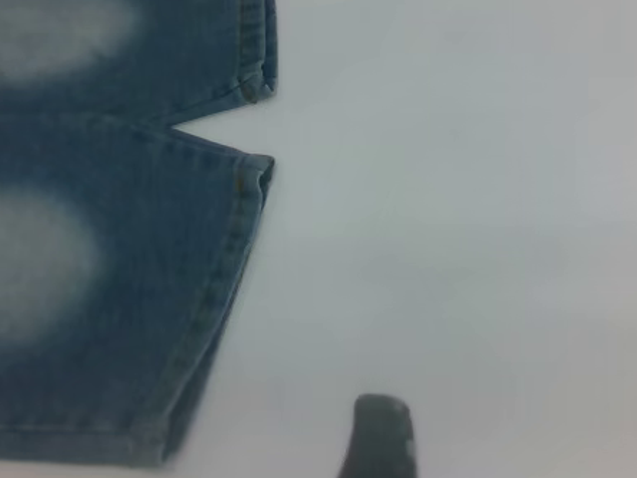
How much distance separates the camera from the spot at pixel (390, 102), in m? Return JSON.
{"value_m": 0.537}
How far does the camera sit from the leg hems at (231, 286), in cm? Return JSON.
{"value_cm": 47.5}
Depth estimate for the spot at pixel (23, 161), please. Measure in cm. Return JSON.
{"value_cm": 54.0}
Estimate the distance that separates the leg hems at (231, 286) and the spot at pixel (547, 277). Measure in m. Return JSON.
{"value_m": 0.169}
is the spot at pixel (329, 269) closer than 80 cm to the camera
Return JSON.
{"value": true}
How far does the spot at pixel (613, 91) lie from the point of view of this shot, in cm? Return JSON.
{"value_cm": 52.2}
